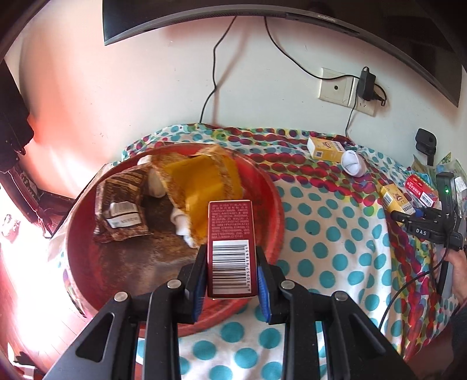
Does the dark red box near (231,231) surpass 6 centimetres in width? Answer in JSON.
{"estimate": false}
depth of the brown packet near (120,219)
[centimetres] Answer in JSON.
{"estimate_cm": 19.1}
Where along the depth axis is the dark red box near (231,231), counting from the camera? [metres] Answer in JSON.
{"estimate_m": 0.107}
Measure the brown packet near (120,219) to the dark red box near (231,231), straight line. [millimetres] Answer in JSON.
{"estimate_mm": 160}
